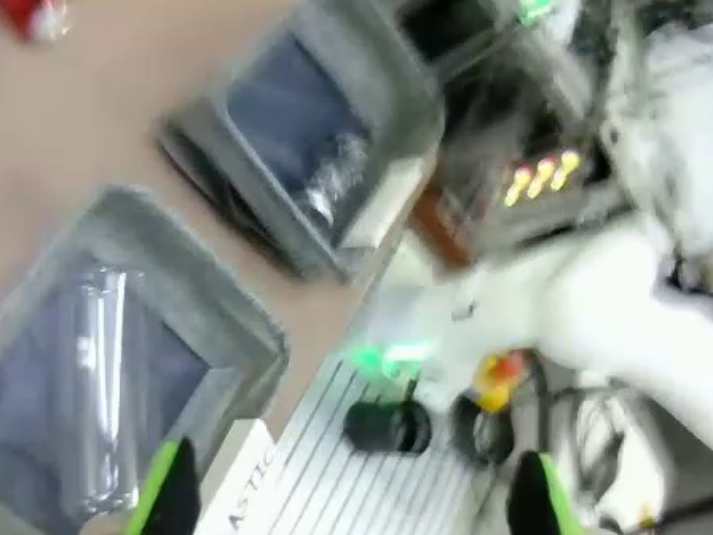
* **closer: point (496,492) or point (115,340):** Point (115,340).
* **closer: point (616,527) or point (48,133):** Point (48,133).
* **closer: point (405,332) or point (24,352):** Point (24,352).
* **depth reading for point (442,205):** 214 centimetres.
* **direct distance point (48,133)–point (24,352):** 20 centimetres.
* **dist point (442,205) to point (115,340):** 178 centimetres.
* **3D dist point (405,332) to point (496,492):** 41 centimetres.
